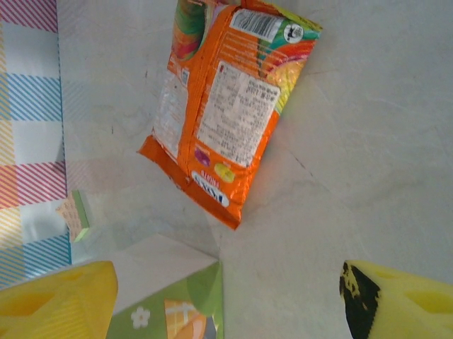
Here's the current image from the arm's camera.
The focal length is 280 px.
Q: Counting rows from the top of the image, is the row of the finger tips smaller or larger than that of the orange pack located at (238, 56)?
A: larger
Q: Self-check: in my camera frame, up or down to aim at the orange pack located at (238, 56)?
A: up
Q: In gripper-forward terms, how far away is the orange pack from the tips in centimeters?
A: 12.3
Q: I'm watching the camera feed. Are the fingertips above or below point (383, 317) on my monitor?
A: above
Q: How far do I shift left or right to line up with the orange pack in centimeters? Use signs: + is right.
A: 0.7
